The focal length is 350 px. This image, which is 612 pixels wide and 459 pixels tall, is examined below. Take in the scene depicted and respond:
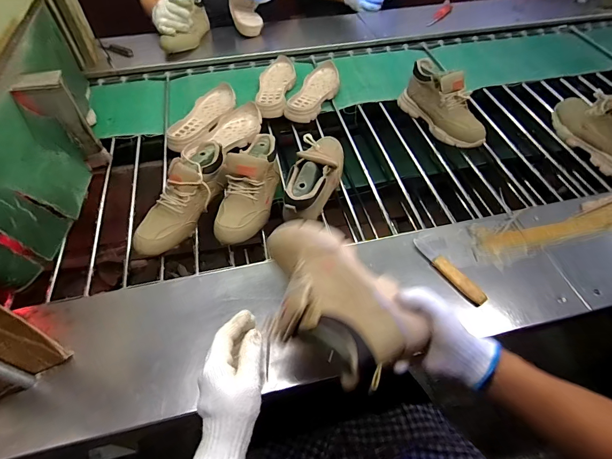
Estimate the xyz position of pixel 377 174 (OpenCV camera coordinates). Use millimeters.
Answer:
(277, -215, 1348)

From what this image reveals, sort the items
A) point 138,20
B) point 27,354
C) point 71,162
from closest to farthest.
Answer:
point 27,354
point 71,162
point 138,20

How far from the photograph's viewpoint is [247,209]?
2.339 ft

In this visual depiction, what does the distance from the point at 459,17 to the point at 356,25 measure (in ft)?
1.467

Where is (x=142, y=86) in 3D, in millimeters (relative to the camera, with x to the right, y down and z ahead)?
(-516, -448, 1093)

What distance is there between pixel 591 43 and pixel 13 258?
200.1 centimetres

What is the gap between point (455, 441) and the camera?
61.8cm

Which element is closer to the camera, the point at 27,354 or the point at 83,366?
the point at 27,354

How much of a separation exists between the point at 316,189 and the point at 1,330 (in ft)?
1.714

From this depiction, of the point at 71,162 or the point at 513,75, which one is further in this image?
the point at 513,75

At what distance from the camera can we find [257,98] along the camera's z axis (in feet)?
3.373

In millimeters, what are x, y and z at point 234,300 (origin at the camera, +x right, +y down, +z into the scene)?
(-129, 127, 624)

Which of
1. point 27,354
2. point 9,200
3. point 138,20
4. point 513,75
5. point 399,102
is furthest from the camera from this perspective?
point 138,20

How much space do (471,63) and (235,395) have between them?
4.507 feet

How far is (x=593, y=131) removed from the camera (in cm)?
88.5

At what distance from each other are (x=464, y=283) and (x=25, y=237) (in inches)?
31.07

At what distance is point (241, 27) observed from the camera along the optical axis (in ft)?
3.969

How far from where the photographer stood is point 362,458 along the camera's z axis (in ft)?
1.951

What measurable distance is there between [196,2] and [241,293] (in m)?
1.072

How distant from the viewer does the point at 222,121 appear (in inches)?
37.69

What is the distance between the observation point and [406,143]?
934mm

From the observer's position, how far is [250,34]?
3.982 ft
